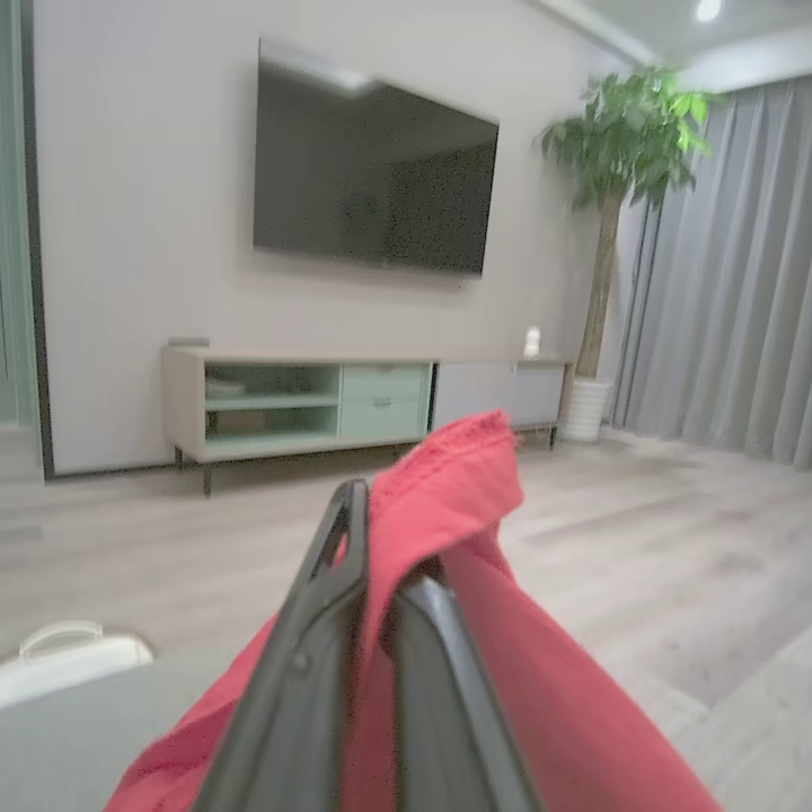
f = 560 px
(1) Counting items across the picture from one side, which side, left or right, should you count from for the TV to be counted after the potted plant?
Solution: right
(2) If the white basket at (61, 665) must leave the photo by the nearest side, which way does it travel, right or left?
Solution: left
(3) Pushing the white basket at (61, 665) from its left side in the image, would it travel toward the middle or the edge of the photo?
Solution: the middle
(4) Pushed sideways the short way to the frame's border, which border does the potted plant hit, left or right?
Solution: right
